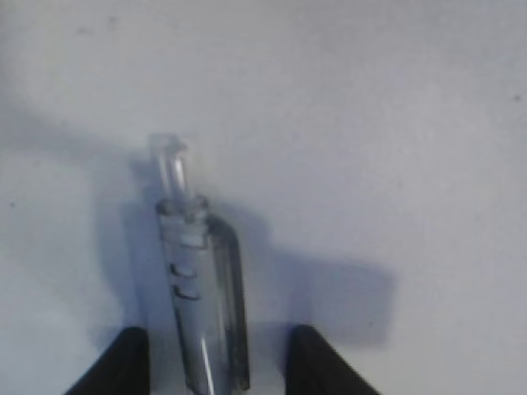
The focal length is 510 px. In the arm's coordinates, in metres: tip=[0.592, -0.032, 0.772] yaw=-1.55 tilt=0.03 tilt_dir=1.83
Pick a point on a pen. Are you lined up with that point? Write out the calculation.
Pen: pixel (200, 242)
Spot straight below the gripper: (218, 364)
Error right in the picture ≈ -0.004 m
Error up in the picture ≈ 0.035 m
Picture right, in the arm's axes = (cos(yaw), sin(yaw)) = (cos(-1.55), sin(-1.55)) = (0.021, -1.000)
Picture up, in the arm's axes = (-sin(yaw), cos(yaw)) = (1.000, 0.021)
Move = error right × picture right + error up × picture up = -0.004 × (0.021, -1.000) + 0.035 × (1.000, 0.021) = (0.035, 0.005) m
New position = tip + move = (0.592, -0.032) + (0.035, 0.005) = (0.627, -0.027) m
Distance to move = √(0.035² + 0.005²) = 0.035 m
Lined up (within 0.02 m)? 0.035 ≥ 0.02, so no
